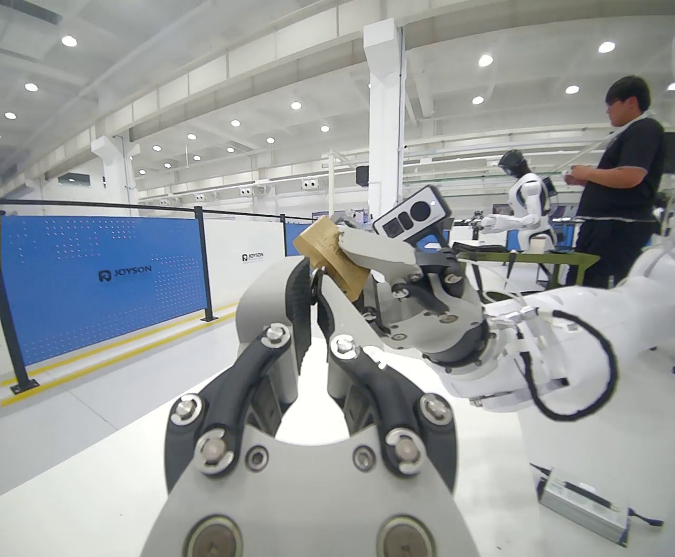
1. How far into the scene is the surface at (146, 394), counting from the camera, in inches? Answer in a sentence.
In this image, the depth of the surface at (146, 394) is roughly 56.6 in.
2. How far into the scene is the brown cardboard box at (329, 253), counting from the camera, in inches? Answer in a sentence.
In this image, the depth of the brown cardboard box at (329, 253) is roughly 6.1 in.
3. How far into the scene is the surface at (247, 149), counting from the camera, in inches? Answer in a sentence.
In this image, the depth of the surface at (247, 149) is roughly 256.8 in.
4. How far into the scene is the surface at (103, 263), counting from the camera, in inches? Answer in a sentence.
In this image, the depth of the surface at (103, 263) is roughly 66.8 in.
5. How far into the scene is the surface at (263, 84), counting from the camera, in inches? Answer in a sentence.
In this image, the depth of the surface at (263, 84) is roughly 181.8 in.
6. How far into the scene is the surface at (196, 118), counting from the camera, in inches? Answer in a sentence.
In this image, the depth of the surface at (196, 118) is roughly 209.9 in.
